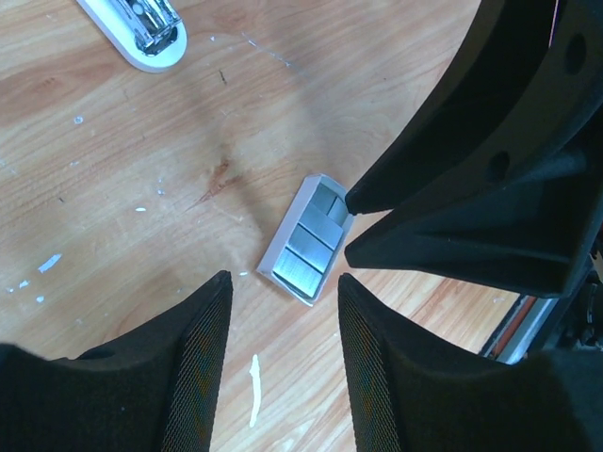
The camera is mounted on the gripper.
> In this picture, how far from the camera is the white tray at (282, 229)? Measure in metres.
0.194
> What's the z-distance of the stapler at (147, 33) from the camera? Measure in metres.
0.154
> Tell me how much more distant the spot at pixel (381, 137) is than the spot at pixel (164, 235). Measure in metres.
0.072
